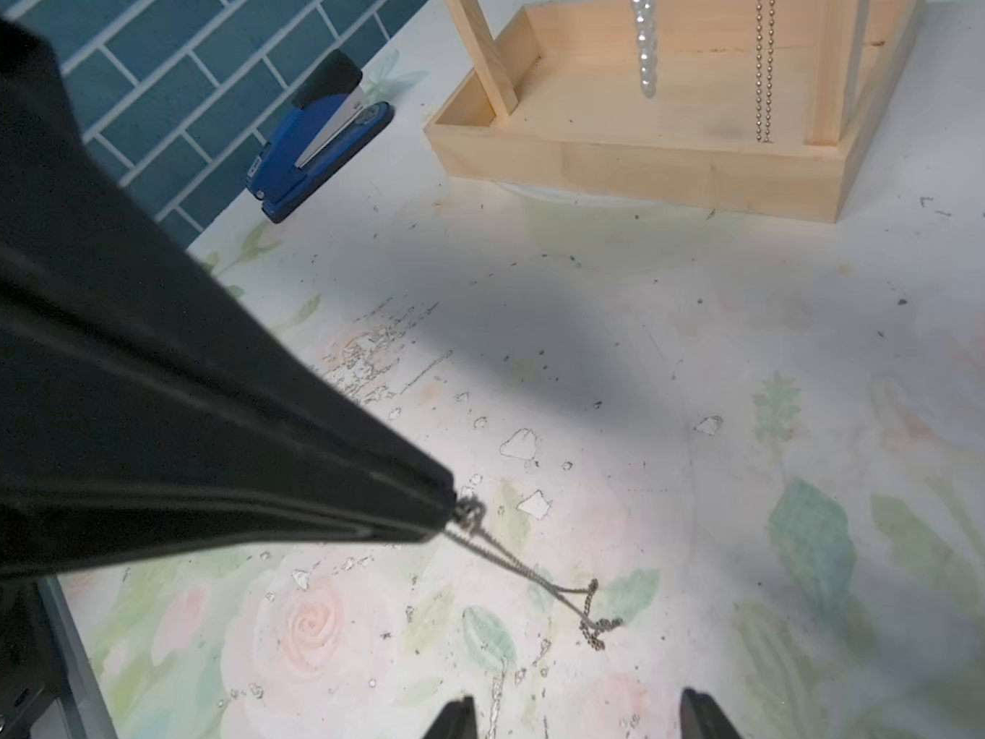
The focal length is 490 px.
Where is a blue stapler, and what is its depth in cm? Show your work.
Pixel: (329, 125)
Endpoints: (250, 189), (360, 87)
Size in pixels = sqrt((360 - 250)^2 + (189 - 87)^2) = 150 px
Physical size: about 13.7 cm
Depth = focal length * physical size / size in pixels = 490 * 13.7 / 150 = 44.8 cm
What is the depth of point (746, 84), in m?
0.345
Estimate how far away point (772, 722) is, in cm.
18.0
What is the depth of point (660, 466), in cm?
23.8
